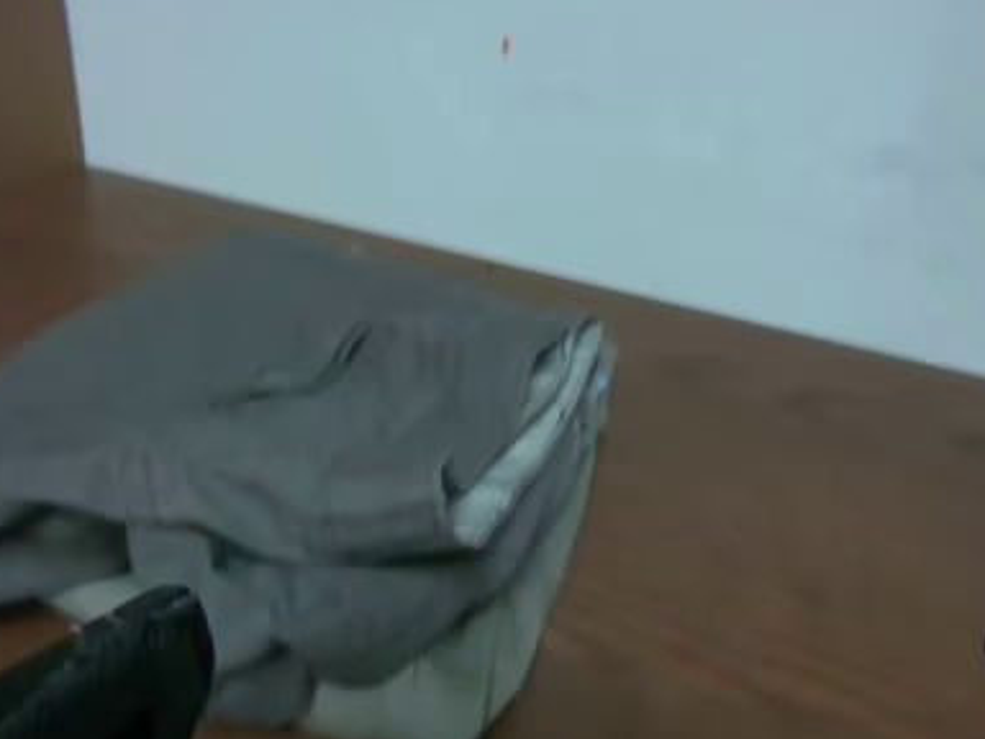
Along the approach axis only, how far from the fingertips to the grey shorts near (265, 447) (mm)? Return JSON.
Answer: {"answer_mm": 176}
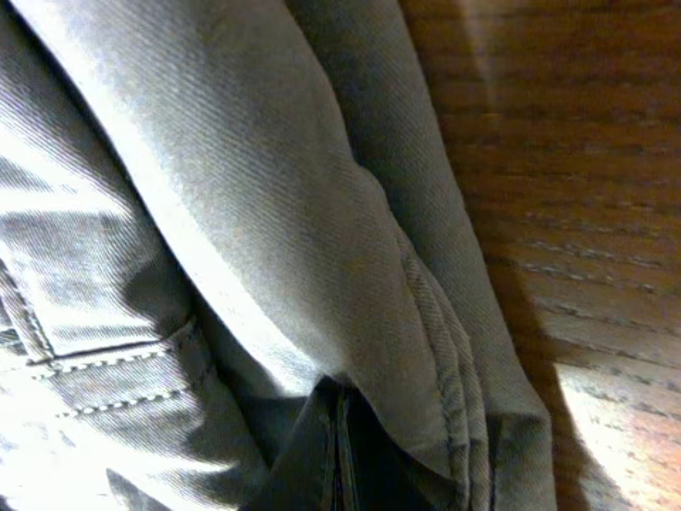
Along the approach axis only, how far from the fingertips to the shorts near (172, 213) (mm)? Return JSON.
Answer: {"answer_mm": 8}
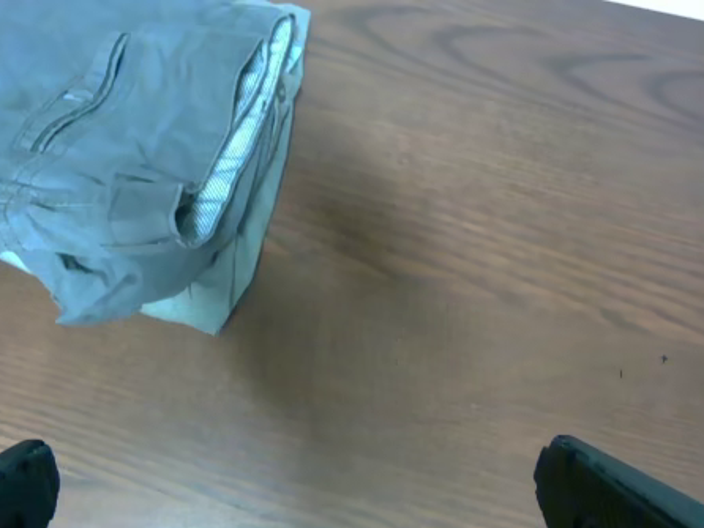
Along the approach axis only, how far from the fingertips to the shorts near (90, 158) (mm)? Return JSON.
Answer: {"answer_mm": 252}
